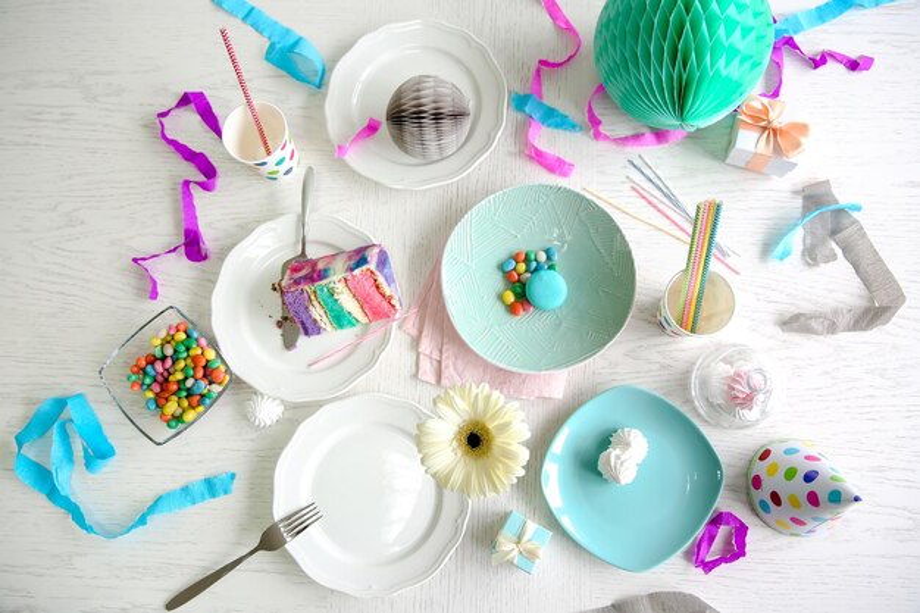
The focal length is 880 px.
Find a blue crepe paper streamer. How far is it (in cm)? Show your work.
Location: (91, 462)
Endpoints: (18, 435), (218, 497)
Size in the image = √((218 - 18)² + (497 - 435)²) = 209 px
Real size ≈ 22.3 cm
Distance = focal length × real size / size in the image = 880 × 22.3 / 209 = 93.9 cm
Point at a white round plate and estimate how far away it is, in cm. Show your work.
Location: (368, 499)
Endpoints: (328, 404), (404, 588)
Size in the image = √((404 - 328)² + (588 - 404)²) = 199 px
Real size ≈ 20.8 cm
Distance = focal length × real size / size in the image = 880 × 20.8 / 199 = 92.0 cm
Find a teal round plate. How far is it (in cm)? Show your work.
Location: (576, 263)
Endpoints: (441, 272), (635, 284)
Size in the image = √((635 - 441)² + (284 - 272)²) = 194 px
Real size ≈ 20.7 cm
Distance = focal length × real size / size in the image = 880 × 20.7 / 194 = 93.9 cm
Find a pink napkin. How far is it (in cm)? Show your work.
Location: (462, 357)
Endpoints: (407, 315), (560, 397)
Size in the image = √((560 - 407)² + (397 - 315)²) = 174 px
Real size ≈ 18.6 cm
Distance = focal length × real size / size in the image = 880 × 18.6 / 174 = 94.1 cm
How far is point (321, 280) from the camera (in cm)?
88.9
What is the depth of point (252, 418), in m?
0.929
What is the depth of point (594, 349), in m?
0.925
